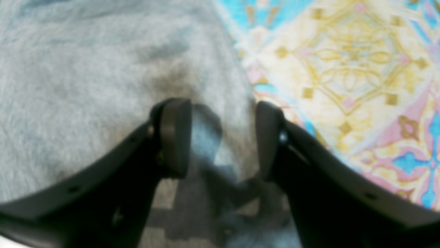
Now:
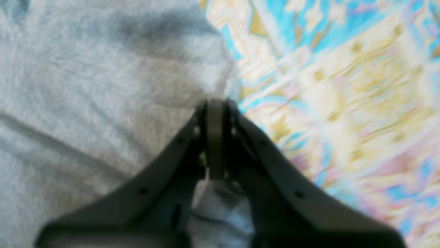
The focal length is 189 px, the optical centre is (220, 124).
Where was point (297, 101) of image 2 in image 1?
[263, 84]
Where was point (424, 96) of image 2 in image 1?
[406, 49]
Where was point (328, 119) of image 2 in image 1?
[303, 96]
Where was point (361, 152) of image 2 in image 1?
[348, 125]
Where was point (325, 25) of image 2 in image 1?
out of view
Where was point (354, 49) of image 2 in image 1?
[313, 16]
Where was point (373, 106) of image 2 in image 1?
[349, 72]
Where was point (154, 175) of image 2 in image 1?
on the gripper
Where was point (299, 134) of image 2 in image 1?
hidden
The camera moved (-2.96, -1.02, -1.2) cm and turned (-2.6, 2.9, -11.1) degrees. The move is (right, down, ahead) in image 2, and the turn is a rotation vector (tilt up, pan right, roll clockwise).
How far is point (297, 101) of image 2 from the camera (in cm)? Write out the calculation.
Same point in image 1: (263, 84)
Lens distortion: small
Without the rotation = (263, 84) rotated by (2.6, -2.9, 11.1) degrees = (261, 84)
Shift in x = 261 - 297 = -36 px
Pixels from centre = 261 - 220 = 41 px
Depth = (focal length * move right - pixels from centre * move ahead) / shift = (189 * (-2.96) - 41 * (-1.2)) / (-36) = (-559.44 - (-49.2)) / (-36) = -510.24 / (-36) = 14.2 cm
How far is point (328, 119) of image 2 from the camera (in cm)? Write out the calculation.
Same point in image 1: (303, 96)
Lens distortion: small
Without the rotation = (303, 96) rotated by (2.6, -2.9, 11.1) degrees = (297, 103)
Shift in x = 297 - 328 = -31 px
Pixels from centre = 297 - 220 = 77 px
Depth = (focal length * move right - pixels from centre * move ahead) / shift = (189 * (-2.96) - 77 * (-1.2)) / (-31) = (-559.44 - (-92.4)) / (-31) = -467.04 / (-31) = 15.1 cm
